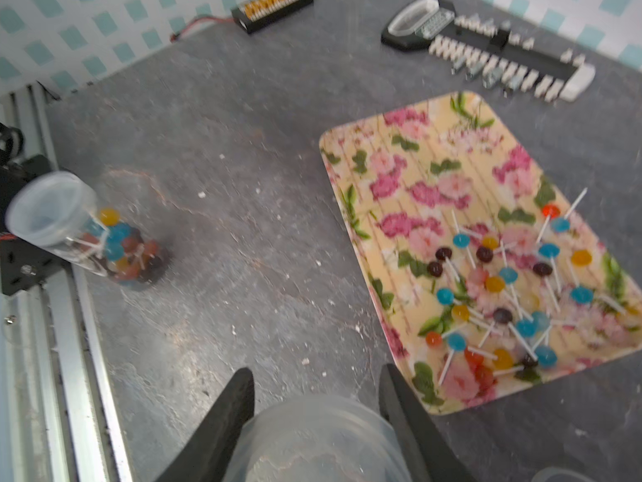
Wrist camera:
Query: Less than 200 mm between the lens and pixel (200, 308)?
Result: no
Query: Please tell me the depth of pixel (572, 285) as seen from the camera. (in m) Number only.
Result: 0.26
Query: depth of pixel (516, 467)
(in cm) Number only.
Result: 21
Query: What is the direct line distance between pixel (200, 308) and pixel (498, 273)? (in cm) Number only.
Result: 29
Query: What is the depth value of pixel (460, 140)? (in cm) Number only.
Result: 34
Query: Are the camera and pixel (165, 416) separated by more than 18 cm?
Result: yes
